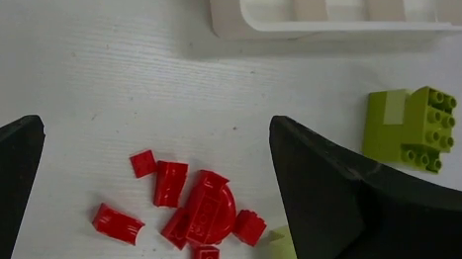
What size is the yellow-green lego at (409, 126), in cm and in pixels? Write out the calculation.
Real span ≈ 5.9 cm
Edges: (405, 164), (414, 91)
Apparent span = √((414 − 405)² + (164 − 91)²) = 74 px
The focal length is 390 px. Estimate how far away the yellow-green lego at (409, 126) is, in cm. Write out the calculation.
Distance = focal length × real span / apparent span = 390 × 5.9 / 74 = 31.1 cm
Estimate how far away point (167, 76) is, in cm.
28.8
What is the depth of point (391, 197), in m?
0.073
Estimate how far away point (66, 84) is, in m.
0.262
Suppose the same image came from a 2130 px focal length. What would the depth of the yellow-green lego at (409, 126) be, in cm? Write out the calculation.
Distance = focal length × real span / apparent span = 2130 × 5.9 / 74 = 169.8 cm
